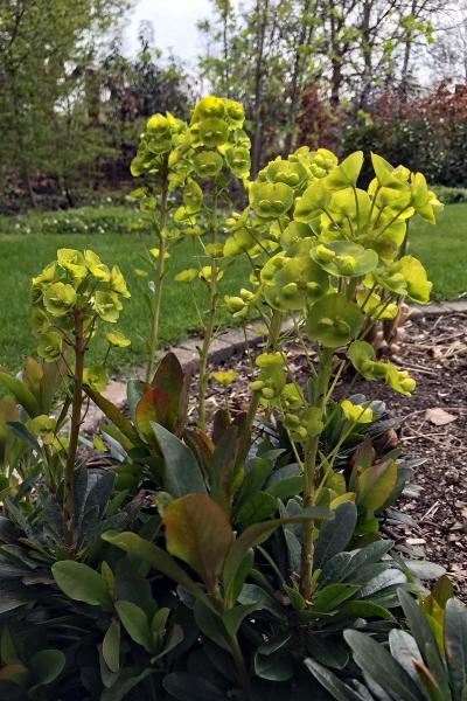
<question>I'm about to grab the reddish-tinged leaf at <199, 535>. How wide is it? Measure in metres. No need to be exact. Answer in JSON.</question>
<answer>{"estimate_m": 0.06}</answer>
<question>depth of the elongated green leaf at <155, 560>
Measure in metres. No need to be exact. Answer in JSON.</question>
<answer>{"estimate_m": 0.90}</answer>
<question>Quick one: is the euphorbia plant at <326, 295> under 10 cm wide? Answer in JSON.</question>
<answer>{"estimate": false}</answer>
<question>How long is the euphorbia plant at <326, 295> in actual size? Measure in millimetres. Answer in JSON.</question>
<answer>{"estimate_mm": 393}</answer>
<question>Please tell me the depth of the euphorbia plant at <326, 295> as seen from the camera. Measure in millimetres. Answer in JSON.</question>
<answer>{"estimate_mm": 906}</answer>
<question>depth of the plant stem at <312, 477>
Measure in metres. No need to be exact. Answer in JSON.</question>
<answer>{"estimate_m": 1.00}</answer>
